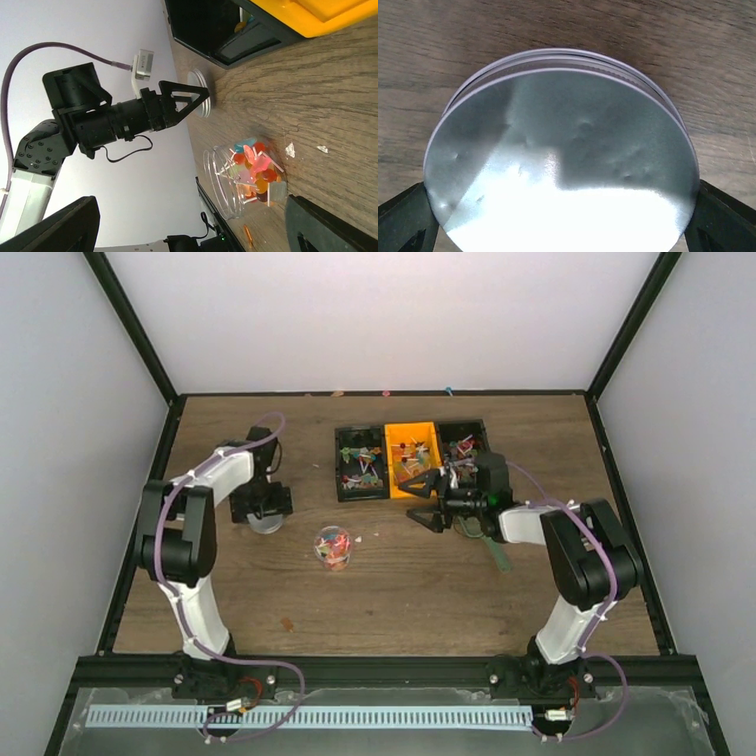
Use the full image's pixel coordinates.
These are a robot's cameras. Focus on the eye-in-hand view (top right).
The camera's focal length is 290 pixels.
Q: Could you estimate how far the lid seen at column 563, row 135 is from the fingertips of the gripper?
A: 3.1 centimeters.
